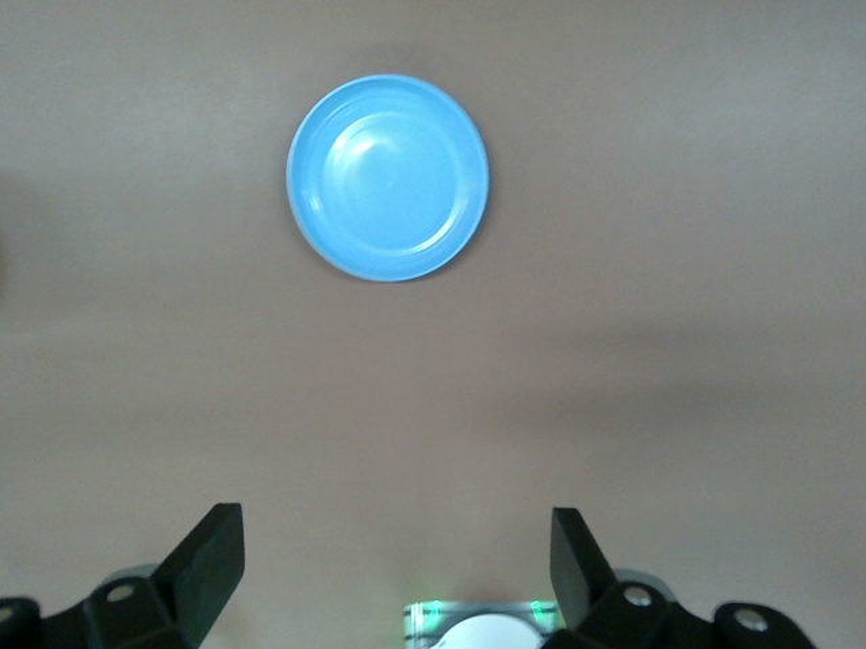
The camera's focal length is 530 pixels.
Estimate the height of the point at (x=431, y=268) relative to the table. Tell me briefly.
It's 2.0 cm up.
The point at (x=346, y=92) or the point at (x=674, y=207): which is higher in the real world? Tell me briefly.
It's the point at (x=346, y=92).
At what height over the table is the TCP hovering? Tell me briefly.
The tips are 42.0 cm up.
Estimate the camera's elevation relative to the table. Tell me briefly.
The camera is at 56.7 cm.
